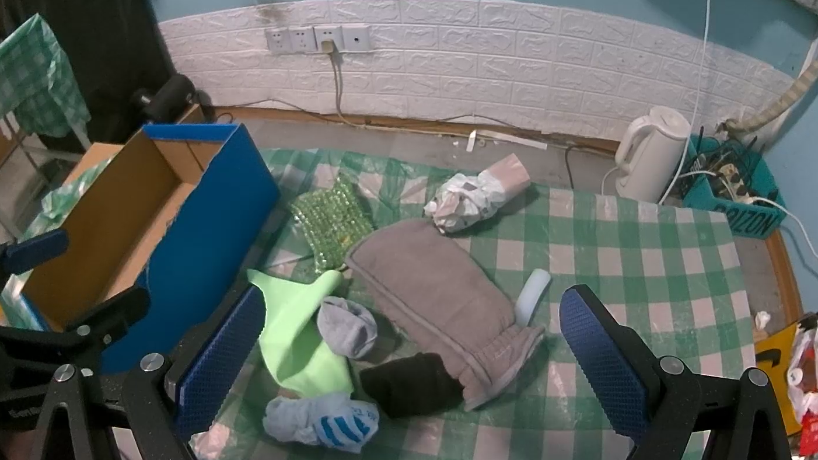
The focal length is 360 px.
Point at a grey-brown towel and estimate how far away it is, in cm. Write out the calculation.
Pixel: (425, 283)
Edges: (407, 336), (482, 271)
Size in pixels = sqrt((482 - 407)^2 + (336 - 271)^2) = 99 px
Actual size ≈ 8.8 cm
Depth = focal length * actual size / size in pixels = 360 * 8.8 / 99 = 32.0 cm
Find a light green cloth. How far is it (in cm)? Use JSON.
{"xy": [301, 363], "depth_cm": 29.2}
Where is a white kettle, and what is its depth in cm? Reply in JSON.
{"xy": [648, 154], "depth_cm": 72.6}
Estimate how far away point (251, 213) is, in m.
0.377
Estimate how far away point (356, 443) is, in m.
0.218
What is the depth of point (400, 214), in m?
0.412
